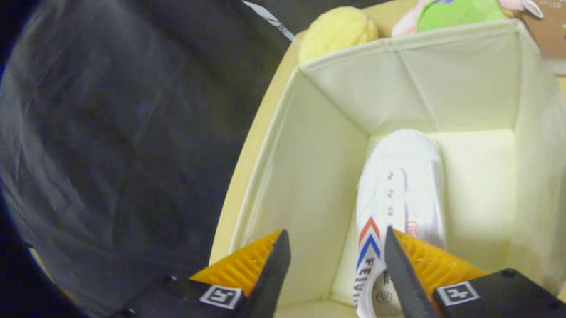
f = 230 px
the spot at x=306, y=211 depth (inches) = 8.7
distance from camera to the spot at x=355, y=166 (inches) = 11.0
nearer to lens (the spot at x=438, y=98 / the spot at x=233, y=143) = spot at x=438, y=98
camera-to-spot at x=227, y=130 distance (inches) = 27.9
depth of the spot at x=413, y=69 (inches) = 5.8
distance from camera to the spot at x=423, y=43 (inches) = 4.6
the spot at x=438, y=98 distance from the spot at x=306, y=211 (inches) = 6.9
